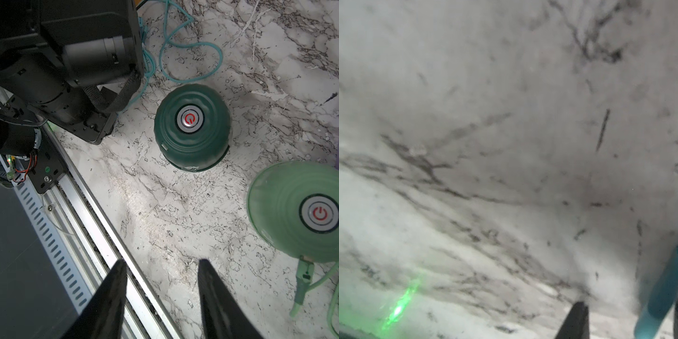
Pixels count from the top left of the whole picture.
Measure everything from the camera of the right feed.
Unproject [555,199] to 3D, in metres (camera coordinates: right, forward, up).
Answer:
(0.011, 0.072, -0.006)

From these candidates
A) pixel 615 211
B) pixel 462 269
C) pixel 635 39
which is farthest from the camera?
pixel 462 269

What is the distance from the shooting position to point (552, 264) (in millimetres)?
87

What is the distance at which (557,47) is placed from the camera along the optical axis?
0.169ft

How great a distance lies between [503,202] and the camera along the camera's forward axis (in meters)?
0.080

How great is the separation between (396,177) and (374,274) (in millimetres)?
50

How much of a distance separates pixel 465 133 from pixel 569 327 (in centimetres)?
5.2

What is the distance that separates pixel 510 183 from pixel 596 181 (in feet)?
0.066

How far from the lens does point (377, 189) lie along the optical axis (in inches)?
3.83

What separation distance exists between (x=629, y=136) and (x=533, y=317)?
2.86 inches

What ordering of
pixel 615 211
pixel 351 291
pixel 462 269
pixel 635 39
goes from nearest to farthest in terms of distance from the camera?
pixel 635 39, pixel 615 211, pixel 462 269, pixel 351 291

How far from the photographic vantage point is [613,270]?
7.8 cm

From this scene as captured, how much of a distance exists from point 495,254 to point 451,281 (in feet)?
0.078

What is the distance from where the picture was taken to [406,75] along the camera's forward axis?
0.070m

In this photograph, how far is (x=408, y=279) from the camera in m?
0.121

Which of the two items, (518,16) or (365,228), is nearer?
(518,16)

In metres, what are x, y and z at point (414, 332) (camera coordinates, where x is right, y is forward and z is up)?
(-0.032, 0.146, -0.057)

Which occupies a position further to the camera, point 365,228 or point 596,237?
point 365,228

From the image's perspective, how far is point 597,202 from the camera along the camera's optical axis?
0.221ft

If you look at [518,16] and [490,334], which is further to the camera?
[490,334]

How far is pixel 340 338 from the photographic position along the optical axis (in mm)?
173

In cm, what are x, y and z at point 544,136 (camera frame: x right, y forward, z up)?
(0.7, 6.3, 0.6)

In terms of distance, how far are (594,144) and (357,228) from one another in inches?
3.14
